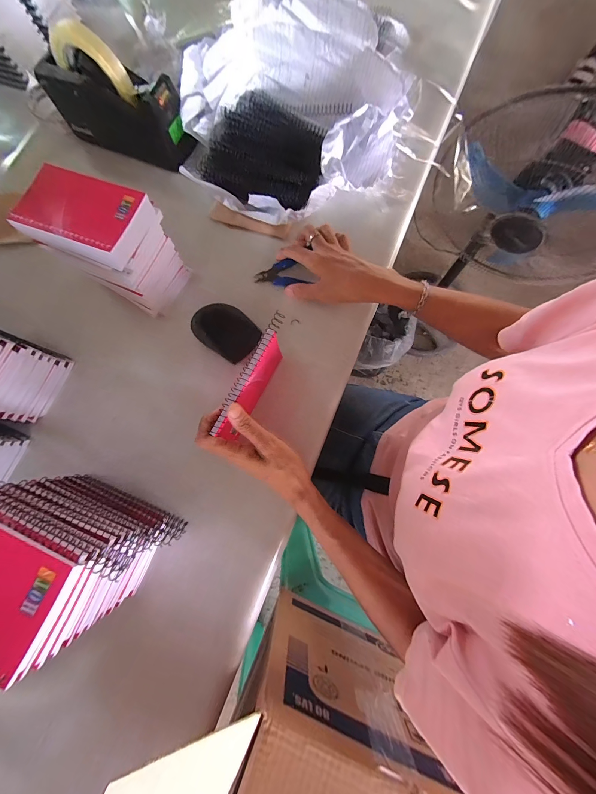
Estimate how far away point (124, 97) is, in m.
0.40
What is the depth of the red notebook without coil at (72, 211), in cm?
33.0
